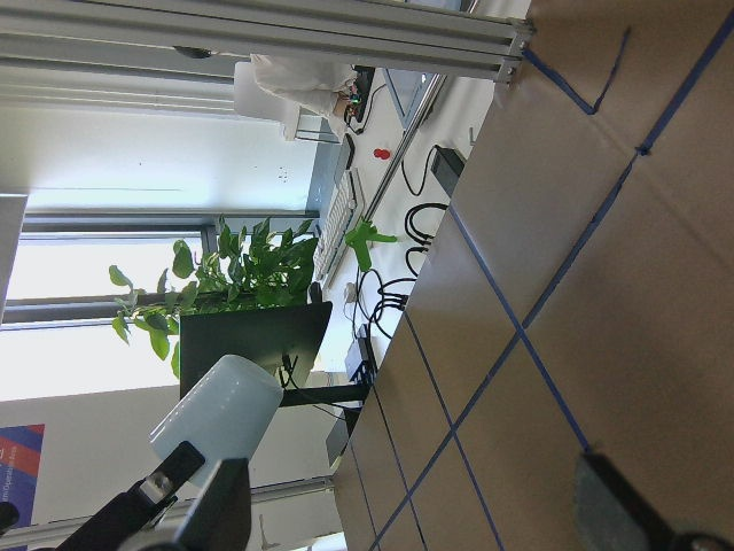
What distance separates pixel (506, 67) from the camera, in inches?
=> 23.8in
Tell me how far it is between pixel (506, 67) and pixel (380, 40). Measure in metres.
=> 0.156m
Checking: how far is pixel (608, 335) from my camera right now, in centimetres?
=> 51.3cm
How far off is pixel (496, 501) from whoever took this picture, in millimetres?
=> 707mm
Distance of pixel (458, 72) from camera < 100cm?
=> yes
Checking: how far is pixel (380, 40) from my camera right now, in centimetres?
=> 54.4cm
